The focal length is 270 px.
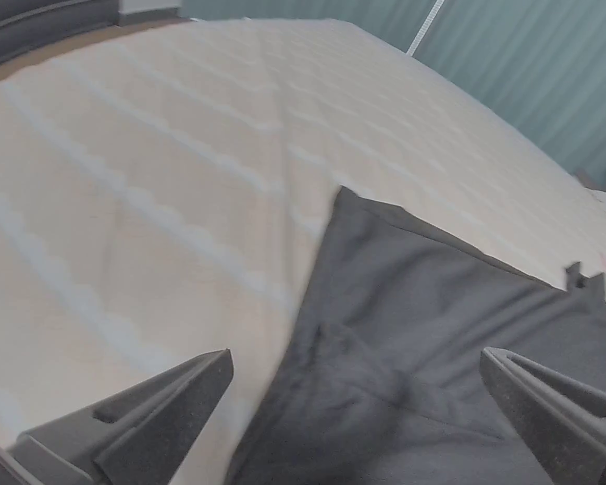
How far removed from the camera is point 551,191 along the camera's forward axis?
580 mm

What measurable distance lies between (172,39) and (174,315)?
435mm

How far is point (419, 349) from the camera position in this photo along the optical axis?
0.587ft

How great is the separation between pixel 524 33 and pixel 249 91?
5.015 feet

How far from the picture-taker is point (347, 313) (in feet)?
0.600

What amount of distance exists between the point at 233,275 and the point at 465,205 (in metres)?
0.315

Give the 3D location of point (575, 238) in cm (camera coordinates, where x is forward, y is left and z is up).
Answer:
(44.6, -64.1, -0.3)

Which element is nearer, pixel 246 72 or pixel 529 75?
pixel 246 72

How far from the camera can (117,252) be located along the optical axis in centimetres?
16.2

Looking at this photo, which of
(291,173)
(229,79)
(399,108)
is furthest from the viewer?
(399,108)

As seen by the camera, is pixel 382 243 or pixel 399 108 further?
pixel 399 108

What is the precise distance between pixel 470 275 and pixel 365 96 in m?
0.366

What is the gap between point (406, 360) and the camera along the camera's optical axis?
172 millimetres

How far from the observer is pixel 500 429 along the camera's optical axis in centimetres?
14.9

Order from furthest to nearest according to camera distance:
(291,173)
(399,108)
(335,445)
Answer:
(399,108), (291,173), (335,445)

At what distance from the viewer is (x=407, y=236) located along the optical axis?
0.242 metres

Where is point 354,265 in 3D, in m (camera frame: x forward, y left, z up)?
(0.208, -0.039, -0.018)

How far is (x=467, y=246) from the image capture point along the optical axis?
0.265m

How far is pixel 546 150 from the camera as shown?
3.848 ft

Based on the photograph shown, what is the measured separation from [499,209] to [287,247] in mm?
368

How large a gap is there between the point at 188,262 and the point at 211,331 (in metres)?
0.048

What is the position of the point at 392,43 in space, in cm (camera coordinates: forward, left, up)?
(119.0, -44.6, 108.4)

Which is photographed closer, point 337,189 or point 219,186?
point 219,186
